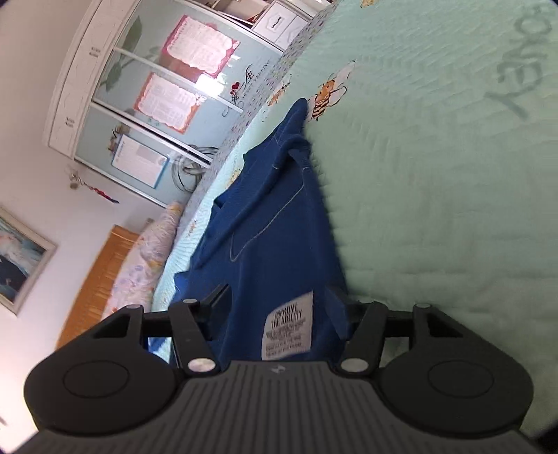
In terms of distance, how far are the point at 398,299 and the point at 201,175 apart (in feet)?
8.90

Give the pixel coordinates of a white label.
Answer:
(287, 326)

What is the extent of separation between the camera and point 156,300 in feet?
3.44

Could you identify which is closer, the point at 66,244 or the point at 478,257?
the point at 478,257

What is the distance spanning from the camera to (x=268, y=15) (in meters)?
1.74

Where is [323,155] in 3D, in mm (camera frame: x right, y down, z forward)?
(46, -77, 267)

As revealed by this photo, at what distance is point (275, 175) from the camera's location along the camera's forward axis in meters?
0.32

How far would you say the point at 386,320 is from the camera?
0.267ft

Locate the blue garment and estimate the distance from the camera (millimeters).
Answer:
[272, 209], 298 millimeters

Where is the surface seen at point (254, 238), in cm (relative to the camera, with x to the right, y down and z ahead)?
(-3.0, 1.3, 30.8)

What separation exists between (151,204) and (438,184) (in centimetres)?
298.5

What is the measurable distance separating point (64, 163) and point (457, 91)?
327.0cm

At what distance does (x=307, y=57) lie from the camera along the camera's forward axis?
2.041ft

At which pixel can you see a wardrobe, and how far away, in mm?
(146, 104), 2122 mm

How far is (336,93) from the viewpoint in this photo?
314 millimetres

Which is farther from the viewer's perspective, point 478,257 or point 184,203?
point 184,203

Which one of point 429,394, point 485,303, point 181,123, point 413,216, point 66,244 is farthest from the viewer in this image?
point 181,123

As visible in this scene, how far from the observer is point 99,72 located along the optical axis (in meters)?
1.78

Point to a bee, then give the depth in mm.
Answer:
(326, 94), 348 mm

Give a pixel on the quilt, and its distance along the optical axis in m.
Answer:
(435, 174), 0.128 m

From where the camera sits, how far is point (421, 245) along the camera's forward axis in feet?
0.39

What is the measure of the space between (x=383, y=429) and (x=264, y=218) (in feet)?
0.91
